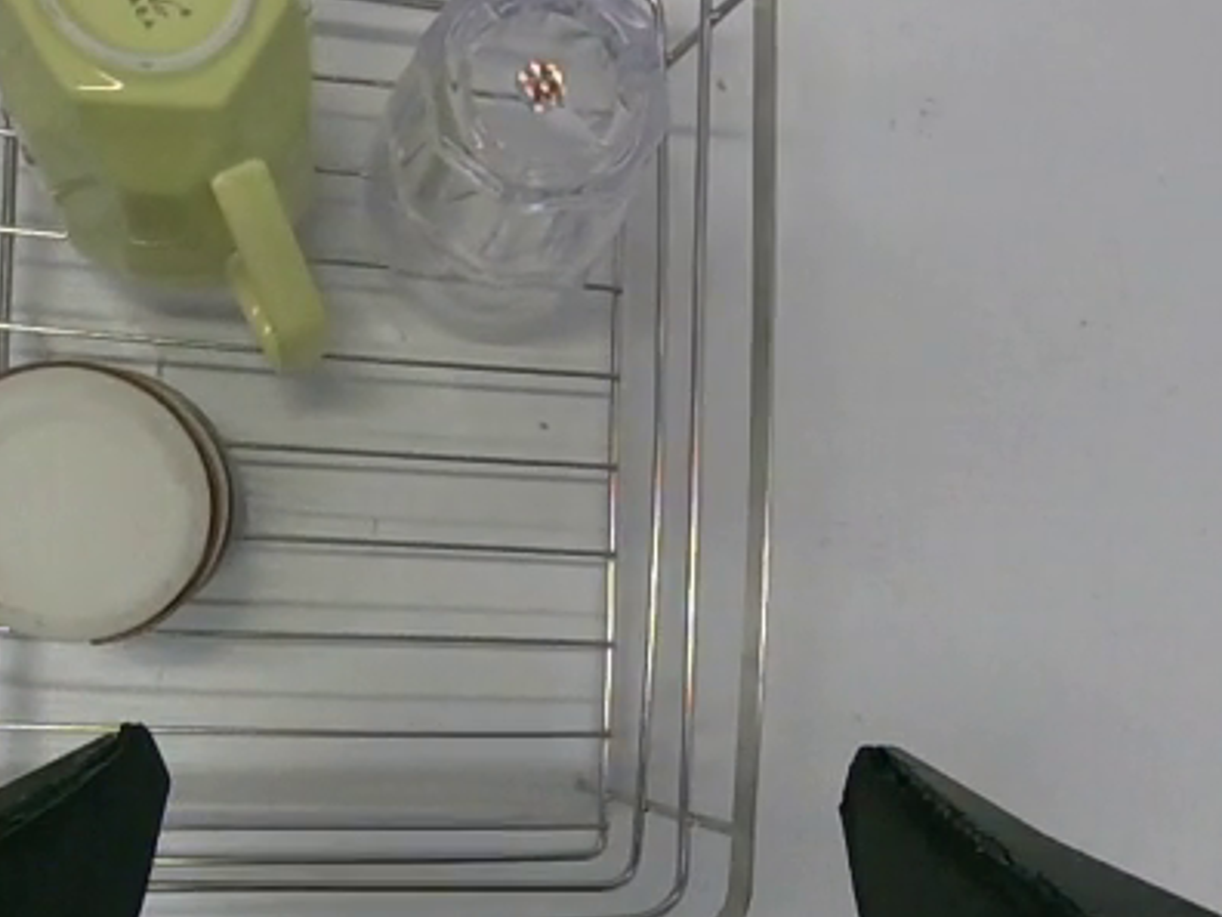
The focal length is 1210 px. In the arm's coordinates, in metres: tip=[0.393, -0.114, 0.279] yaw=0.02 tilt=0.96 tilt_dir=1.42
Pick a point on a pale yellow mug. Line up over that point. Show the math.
Pale yellow mug: at (152, 20)
Going straight down, the gripper lands at: (348, 720)
Offset right in the picture ≈ -0.057 m
Offset up in the picture ≈ 0.157 m
Picture right, in the arm's axes = (cos(yaw), sin(yaw)) = (cos(0.02), sin(0.02)) = (1.000, 0.020)
Picture up, in the arm's axes = (-sin(yaw), cos(yaw)) = (-0.020, 1.000)
Move = offset right * picture right + offset up * picture up = -0.057 * (1.000, 0.020) + 0.157 * (-0.020, 1.000) = (-0.060, 0.156) m
Goal = tip + move = (0.393, -0.114) + (-0.060, 0.156) = (0.333, 0.042) m
Distance to move = sqrt((-0.060)^2 + 0.156^2) = 0.167 m
Lined up to begin with (within 0.02 m)? 0.167 >= 0.02, so no
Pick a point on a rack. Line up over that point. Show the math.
Rack: at (452, 705)
Going straight down, the gripper lands at: (348, 720)
Offset right in the picture ≈ 0.035 m
Offset up in the picture ≈ 0.006 m
Picture right, in the arm's axes = (cos(yaw), sin(yaw)) = (cos(0.02), sin(0.02)) = (1.000, 0.020)
Picture up, in the arm's axes = (-sin(yaw), cos(yaw)) = (-0.020, 1.000)
Move = offset right * picture right + offset up * picture up = 0.035 * (1.000, 0.020) + 0.006 * (-0.020, 1.000) = (0.035, 0.007) m
Goal = tip + move = (0.393, -0.114) + (0.035, 0.007) = (0.428, -0.107) m
Distance to move = sqrt(0.035^2 + 0.007^2) = 0.036 m
Lined up to begin with (within 0.02 m)? 0.036 >= 0.02, so no
